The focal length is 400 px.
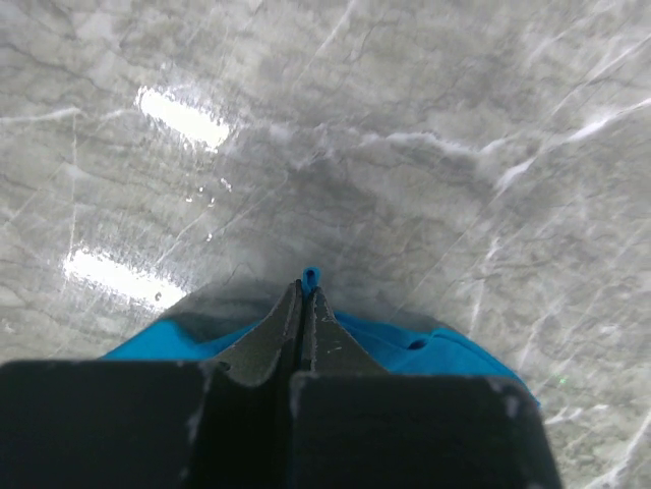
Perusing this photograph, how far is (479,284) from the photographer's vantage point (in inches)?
7.09

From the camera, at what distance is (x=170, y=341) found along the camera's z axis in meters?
0.161

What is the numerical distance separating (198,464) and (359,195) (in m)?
0.137

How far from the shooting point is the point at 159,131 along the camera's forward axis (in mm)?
146

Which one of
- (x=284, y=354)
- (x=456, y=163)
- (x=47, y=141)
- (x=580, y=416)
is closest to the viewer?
(x=284, y=354)

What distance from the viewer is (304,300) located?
0.438 feet

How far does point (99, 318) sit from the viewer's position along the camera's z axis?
0.157 metres

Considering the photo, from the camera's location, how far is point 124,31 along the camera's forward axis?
137 mm

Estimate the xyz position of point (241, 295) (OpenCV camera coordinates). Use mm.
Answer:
(-34, 20, 164)

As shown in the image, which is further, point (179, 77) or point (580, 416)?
point (580, 416)

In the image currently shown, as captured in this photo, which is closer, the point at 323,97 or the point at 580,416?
the point at 323,97

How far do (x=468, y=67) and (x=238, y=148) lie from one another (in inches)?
3.82

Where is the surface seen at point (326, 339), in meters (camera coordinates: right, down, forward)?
(0.000, 0.021, 0.092)

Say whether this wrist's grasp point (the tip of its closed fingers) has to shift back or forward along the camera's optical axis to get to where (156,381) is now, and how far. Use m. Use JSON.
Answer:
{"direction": "back", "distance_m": 0.116}

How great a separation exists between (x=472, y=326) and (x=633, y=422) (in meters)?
0.117

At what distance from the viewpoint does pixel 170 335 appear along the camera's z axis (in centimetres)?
16.1

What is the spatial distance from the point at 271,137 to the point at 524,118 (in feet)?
0.349

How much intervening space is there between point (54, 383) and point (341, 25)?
15.1 cm

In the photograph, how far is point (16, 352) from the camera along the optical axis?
0.154 metres

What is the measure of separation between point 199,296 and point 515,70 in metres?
0.158

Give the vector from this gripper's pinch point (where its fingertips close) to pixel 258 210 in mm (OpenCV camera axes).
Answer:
(-20, -32, 8)

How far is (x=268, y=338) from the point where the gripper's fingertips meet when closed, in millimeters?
57

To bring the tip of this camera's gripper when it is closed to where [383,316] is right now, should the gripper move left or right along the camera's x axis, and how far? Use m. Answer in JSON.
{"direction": "right", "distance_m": 0.032}

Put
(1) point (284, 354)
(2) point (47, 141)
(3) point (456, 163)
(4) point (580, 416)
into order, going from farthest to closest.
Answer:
(4) point (580, 416), (3) point (456, 163), (2) point (47, 141), (1) point (284, 354)

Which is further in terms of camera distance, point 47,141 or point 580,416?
point 580,416

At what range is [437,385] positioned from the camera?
3.3 cm

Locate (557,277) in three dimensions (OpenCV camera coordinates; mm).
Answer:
(110, 14, 186)
